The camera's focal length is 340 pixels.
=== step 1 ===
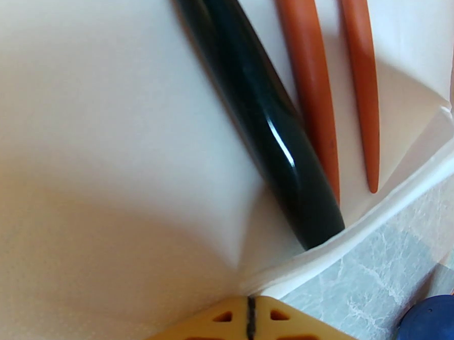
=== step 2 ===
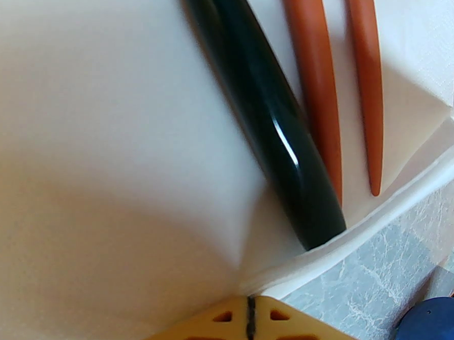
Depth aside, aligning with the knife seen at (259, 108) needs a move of 0.009 m right and 0.057 m up.
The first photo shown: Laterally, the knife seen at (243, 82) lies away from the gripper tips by 0.006 m right.
